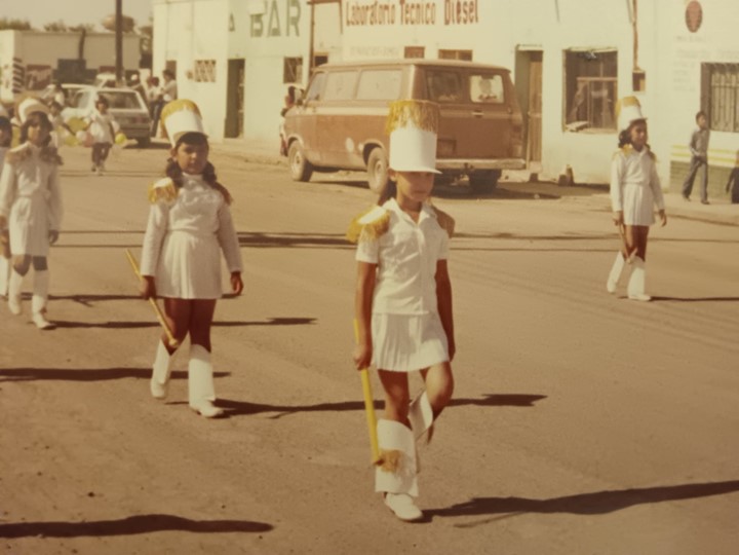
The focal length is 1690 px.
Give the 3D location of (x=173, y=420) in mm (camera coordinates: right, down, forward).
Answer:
(-1102, 807, 9523)

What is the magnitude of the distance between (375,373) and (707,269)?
24.2 feet

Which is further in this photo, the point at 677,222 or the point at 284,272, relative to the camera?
the point at 677,222

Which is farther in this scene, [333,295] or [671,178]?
[671,178]

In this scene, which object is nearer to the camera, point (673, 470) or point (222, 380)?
point (673, 470)

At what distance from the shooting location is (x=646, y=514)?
24.4ft

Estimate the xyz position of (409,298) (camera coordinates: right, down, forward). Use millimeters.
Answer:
(176, 93, 7508)

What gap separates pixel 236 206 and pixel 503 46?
37.8 ft

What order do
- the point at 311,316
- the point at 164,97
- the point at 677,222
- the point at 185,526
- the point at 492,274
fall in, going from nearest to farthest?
1. the point at 185,526
2. the point at 311,316
3. the point at 492,274
4. the point at 677,222
5. the point at 164,97

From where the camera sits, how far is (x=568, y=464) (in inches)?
332

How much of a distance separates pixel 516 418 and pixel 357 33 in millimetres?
32419

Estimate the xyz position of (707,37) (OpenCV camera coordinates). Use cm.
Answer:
(568, -403, 2841)

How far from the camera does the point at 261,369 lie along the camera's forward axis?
36.8 ft

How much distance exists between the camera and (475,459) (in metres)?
8.53

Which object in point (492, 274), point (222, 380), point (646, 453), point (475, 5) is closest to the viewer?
point (646, 453)

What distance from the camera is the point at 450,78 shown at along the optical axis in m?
27.2

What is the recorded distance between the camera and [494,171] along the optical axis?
2844 cm

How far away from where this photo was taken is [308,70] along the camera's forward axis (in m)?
44.8

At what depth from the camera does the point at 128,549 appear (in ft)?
22.5

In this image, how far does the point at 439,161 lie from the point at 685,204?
396 centimetres

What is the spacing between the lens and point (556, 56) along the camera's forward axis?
33.0 meters

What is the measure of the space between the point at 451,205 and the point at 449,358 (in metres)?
19.0

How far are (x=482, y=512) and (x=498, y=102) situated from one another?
2054cm
